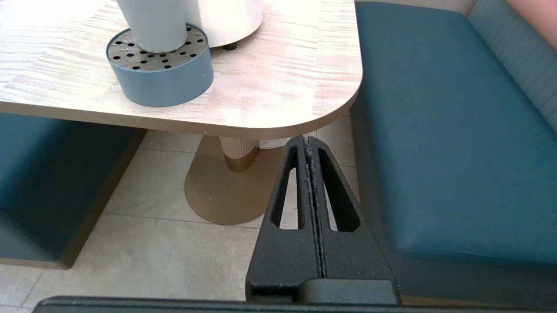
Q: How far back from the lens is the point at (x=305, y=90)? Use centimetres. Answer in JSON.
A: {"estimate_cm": 34.7}
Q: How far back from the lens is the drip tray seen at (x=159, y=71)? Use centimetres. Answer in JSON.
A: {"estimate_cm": 30.1}
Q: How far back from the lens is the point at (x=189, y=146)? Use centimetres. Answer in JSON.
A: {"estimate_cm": 123.1}
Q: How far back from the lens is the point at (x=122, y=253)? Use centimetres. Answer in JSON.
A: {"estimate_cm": 93.1}
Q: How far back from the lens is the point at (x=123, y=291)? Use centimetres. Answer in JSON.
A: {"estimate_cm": 85.8}
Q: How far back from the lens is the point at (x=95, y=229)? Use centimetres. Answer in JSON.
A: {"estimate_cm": 98.6}
